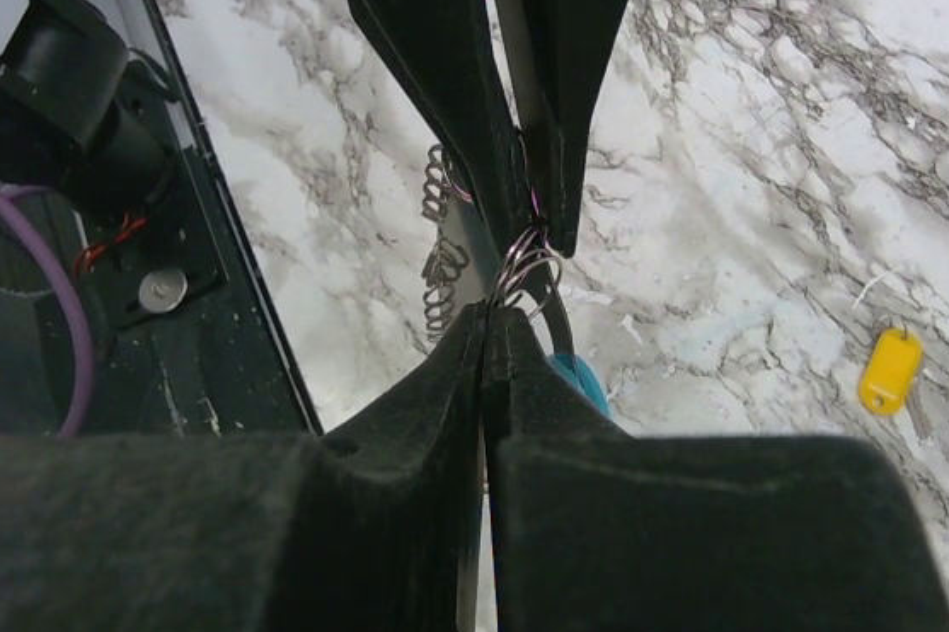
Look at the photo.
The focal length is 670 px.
Operator: If the marble slid sideways at a constant speed, which way, right or left, would get it out of the photo later?
Robot: left
Operator: With 12 o'clock as straight ahead, which is closer to the direction of the marble for a viewer in front of the camera looking back at it: 9 o'clock or 3 o'clock?
Robot: 9 o'clock
